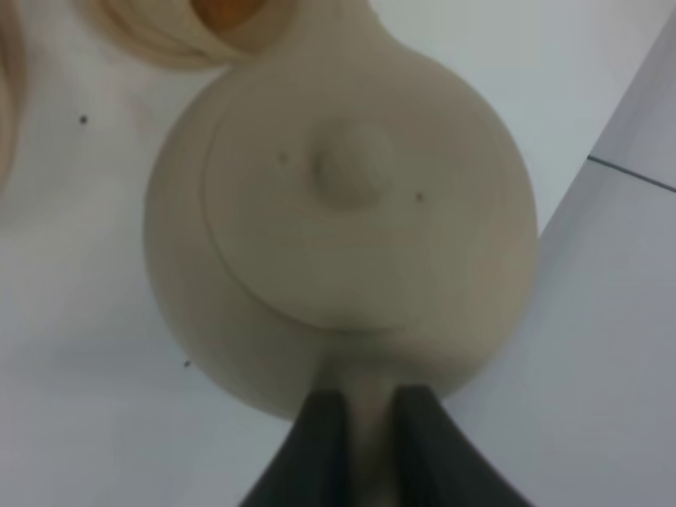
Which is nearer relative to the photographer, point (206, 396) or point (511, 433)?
point (206, 396)

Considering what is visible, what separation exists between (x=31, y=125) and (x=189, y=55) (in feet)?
0.174

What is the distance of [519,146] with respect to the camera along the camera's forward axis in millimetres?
362

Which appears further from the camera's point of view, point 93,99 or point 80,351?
point 80,351

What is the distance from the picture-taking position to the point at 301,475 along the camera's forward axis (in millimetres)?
86

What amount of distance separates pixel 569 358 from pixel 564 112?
0.536ft

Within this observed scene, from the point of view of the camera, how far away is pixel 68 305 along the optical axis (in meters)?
0.226

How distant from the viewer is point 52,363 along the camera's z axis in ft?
0.760

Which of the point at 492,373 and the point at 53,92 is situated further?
the point at 492,373

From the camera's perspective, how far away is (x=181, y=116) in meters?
0.214

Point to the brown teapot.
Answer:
(338, 211)

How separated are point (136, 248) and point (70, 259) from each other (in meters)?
0.023

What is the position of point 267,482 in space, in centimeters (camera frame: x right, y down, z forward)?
(-1.0, 3.0, 8.6)

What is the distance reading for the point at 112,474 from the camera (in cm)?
27.4

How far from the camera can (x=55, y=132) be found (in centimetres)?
19.7

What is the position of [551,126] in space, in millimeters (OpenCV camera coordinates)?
(122, -74, 375)

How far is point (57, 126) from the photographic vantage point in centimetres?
19.6

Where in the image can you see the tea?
(228, 12)

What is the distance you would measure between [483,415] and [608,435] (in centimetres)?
8.1
